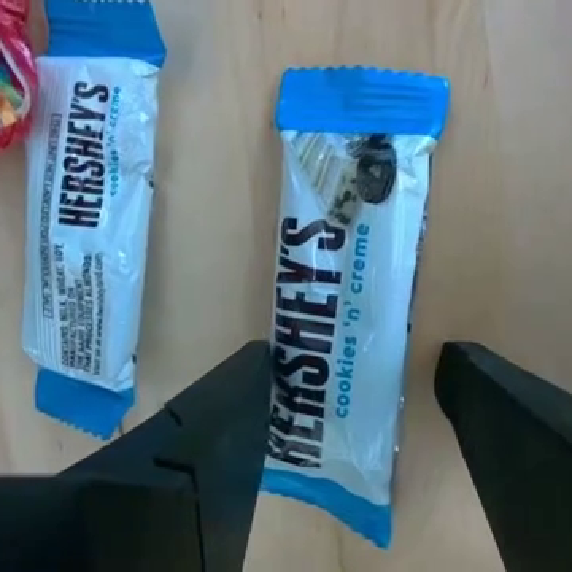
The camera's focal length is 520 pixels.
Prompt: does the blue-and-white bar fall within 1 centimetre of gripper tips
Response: No

